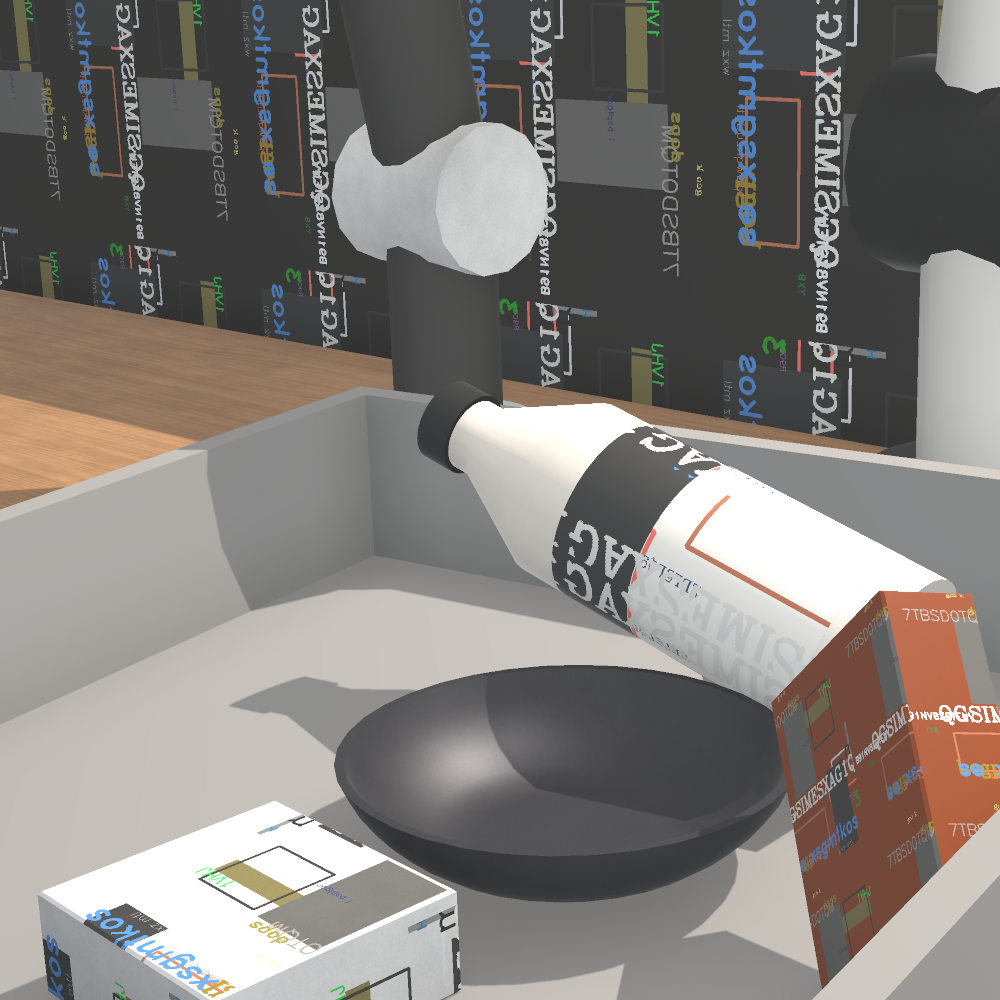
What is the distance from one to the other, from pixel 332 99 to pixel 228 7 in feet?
0.357

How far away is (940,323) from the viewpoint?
822 millimetres

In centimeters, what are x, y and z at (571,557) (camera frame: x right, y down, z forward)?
(2.3, 1.9, 64.8)

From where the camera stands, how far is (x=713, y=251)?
1.071 meters

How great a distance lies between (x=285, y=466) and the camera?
0.818 m

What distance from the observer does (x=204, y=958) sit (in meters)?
0.485

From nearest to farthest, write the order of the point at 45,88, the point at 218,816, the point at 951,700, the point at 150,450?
the point at 951,700 < the point at 218,816 < the point at 150,450 < the point at 45,88

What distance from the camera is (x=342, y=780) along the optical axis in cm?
57.5

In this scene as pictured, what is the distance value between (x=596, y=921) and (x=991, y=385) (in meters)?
0.349

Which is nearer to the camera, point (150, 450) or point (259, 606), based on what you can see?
point (259, 606)

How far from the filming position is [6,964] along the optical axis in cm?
54.5

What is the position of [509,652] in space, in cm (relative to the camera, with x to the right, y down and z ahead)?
(0.4, 5.8, 75.7)

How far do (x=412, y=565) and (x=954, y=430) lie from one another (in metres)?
0.234

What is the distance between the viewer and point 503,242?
925mm

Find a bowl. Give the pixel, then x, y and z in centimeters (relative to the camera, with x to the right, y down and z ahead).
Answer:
(565,779), at (2.1, 8.8, 63.4)

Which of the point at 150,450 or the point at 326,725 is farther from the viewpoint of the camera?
the point at 150,450

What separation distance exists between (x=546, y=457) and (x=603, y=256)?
19.19 inches

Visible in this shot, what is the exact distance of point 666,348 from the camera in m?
1.109
